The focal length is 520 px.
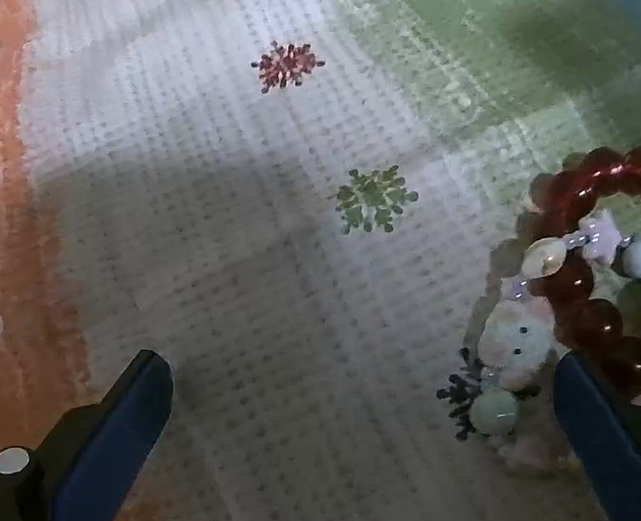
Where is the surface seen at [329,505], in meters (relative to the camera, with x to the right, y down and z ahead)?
(0.001, 0.055, 0.108)

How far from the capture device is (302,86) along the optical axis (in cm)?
15.4

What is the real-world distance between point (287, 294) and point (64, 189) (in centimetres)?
8.1

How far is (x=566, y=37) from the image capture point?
15.3cm

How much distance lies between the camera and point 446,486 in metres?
0.11

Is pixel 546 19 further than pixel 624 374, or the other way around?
pixel 546 19

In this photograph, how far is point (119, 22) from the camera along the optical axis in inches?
6.95

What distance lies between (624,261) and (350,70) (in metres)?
0.10

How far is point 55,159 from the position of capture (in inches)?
6.01

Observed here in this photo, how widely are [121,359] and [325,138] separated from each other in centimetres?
8.3

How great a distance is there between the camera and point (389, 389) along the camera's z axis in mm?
117

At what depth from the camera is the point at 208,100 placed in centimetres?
15.6

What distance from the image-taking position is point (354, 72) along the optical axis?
0.15 m

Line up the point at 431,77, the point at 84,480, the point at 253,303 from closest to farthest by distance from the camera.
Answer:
the point at 84,480, the point at 253,303, the point at 431,77

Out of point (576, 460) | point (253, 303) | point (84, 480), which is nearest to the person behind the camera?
point (84, 480)

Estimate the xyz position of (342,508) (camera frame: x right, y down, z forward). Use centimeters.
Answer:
(0.4, 5.6, 10.7)

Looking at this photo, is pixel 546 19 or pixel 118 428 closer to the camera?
pixel 118 428

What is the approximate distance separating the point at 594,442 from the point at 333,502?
5.8 centimetres

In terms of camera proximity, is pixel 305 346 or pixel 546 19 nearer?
pixel 305 346

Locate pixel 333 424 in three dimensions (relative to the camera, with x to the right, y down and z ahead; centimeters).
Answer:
(0.3, 3.8, 11.5)

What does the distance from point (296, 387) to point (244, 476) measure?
25 mm

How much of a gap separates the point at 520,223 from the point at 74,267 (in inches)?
4.90

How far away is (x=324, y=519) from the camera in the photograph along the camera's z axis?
106mm
